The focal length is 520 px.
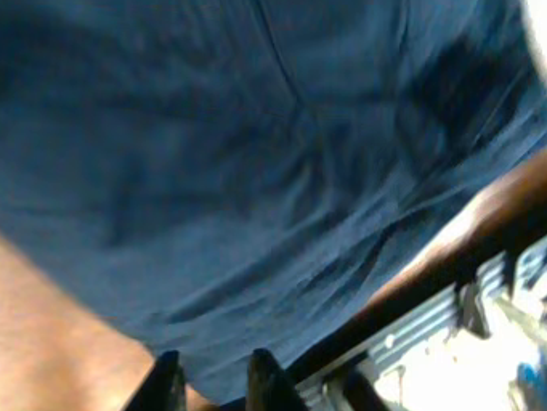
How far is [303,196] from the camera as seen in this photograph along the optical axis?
20.1cm

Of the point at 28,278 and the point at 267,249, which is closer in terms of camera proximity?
the point at 267,249

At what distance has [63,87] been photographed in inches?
6.51

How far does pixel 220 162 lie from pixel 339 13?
7.8cm

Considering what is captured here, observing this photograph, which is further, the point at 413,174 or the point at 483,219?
the point at 483,219

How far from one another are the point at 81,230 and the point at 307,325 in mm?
106

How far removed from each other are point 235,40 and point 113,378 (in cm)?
22.2

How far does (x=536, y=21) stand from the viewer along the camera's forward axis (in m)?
0.297

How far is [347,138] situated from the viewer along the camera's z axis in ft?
0.702

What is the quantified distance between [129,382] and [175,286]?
165 mm

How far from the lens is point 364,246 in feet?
0.743

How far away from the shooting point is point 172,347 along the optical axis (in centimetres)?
21.4

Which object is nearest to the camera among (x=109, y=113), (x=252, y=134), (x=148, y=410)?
(x=148, y=410)

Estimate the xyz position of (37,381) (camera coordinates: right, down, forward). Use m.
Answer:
(-0.132, 0.098, 0.281)

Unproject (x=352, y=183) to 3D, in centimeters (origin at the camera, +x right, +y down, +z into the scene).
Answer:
(3.0, -0.9, 21.0)

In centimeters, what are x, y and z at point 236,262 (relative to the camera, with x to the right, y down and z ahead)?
(-1.4, 2.1, 19.4)

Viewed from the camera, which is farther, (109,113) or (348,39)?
(348,39)

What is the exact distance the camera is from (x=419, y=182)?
0.735ft

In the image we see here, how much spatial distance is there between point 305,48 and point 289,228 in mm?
71

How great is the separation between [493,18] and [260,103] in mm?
137

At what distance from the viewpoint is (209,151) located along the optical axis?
188mm

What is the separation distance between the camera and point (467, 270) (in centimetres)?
41.2

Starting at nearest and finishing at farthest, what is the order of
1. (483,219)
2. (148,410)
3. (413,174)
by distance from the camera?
(148,410)
(413,174)
(483,219)
